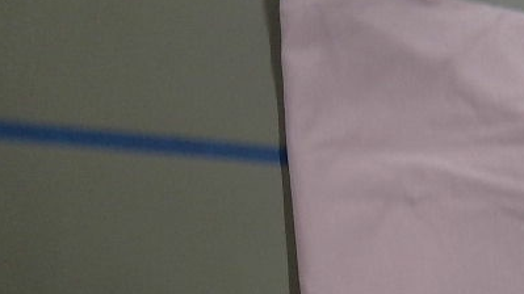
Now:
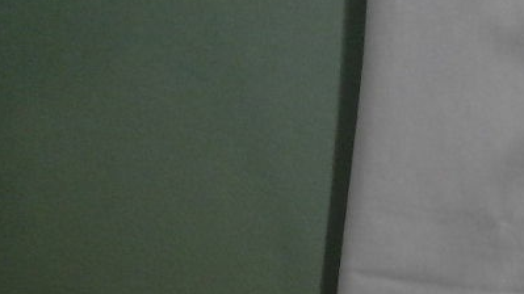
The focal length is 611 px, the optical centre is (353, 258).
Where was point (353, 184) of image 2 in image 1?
out of view
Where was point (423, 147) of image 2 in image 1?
out of view
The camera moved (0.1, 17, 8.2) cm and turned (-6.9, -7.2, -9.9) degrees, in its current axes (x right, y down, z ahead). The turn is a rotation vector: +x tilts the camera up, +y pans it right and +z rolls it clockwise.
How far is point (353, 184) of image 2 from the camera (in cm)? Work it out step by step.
In image 1: out of view, so can't triangulate
Depth by eye ≈ 17.7 cm
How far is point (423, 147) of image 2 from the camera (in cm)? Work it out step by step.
In image 1: out of view, so can't triangulate
Depth by eye ≈ 18.2 cm
